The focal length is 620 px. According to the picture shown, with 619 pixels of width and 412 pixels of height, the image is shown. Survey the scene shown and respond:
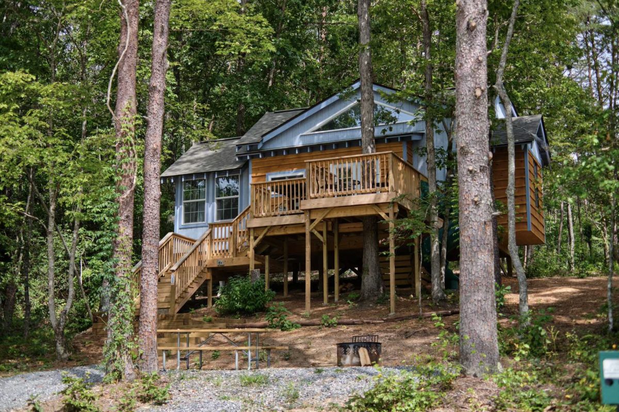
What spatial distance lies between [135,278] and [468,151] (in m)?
12.3

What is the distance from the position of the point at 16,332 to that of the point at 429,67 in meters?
15.4

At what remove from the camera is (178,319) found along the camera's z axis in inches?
652

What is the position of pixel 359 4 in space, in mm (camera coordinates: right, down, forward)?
(1448, -5868, 18172)

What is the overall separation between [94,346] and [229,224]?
5348 millimetres

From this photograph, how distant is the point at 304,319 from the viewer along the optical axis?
51.5ft

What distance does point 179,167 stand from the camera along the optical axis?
23531 millimetres

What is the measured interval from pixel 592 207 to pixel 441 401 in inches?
756

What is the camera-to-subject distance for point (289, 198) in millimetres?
17844

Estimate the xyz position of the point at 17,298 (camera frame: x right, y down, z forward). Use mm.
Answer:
(-12303, 3916, 26344)

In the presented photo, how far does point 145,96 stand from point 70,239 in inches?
265

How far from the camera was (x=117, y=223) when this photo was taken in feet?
37.0

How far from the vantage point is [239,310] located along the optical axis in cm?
1739

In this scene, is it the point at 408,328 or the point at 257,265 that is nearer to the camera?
the point at 408,328

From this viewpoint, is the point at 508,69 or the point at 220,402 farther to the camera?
the point at 508,69

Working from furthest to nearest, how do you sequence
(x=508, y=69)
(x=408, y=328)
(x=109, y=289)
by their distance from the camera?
1. (x=508, y=69)
2. (x=408, y=328)
3. (x=109, y=289)

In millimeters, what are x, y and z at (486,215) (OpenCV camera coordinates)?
(2645, 139, 9352)

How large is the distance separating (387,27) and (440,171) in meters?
4.58

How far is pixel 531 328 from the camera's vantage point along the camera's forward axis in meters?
9.84

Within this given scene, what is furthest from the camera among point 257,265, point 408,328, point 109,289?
point 257,265

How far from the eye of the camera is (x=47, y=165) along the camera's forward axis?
47.3 ft

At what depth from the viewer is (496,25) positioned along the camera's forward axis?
14.9 m

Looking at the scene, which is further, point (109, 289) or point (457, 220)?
point (457, 220)
